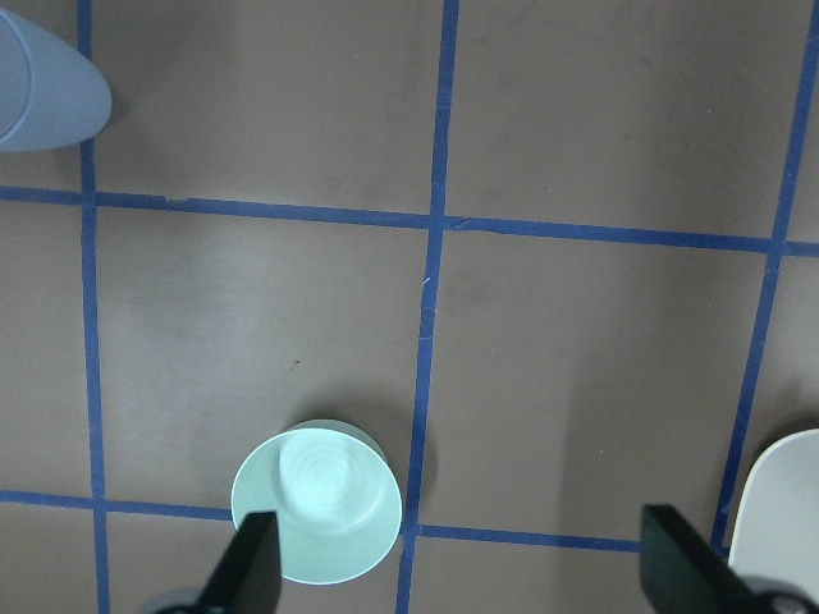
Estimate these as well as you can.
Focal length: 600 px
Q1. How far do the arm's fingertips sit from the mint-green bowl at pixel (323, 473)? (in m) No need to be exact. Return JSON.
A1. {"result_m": 0.31}

